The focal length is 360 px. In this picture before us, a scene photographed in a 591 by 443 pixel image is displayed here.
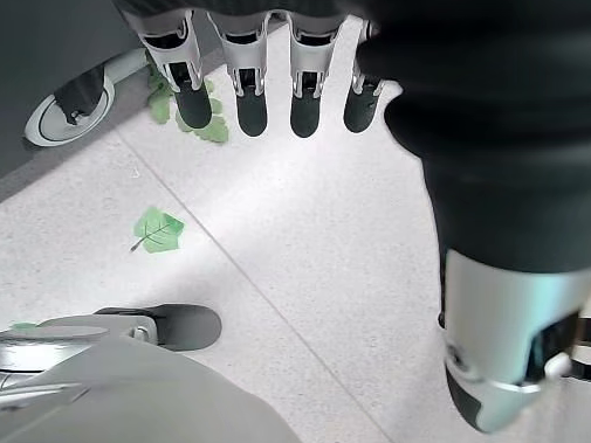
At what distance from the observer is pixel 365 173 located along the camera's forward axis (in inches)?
30.47

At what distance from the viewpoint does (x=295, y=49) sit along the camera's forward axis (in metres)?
0.150

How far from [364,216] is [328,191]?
0.090 metres

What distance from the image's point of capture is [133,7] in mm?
93

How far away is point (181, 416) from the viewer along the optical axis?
6.14 inches

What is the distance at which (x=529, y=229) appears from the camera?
0.062 metres

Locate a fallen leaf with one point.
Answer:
[157, 229]

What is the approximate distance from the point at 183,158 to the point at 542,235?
26.40 inches

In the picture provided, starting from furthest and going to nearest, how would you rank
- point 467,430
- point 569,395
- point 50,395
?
point 569,395, point 467,430, point 50,395

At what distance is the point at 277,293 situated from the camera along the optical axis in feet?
2.120

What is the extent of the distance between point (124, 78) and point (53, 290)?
395 millimetres

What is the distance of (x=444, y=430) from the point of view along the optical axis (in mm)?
656

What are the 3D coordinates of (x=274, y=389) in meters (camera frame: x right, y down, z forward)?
(-0.035, 0.284, 0.598)

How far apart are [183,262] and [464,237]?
0.595 metres

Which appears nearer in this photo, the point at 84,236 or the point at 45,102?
the point at 45,102

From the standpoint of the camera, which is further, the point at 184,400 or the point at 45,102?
the point at 45,102

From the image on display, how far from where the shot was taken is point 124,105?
26.71 inches

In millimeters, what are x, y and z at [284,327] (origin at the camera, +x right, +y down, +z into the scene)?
(-18, 188, 632)
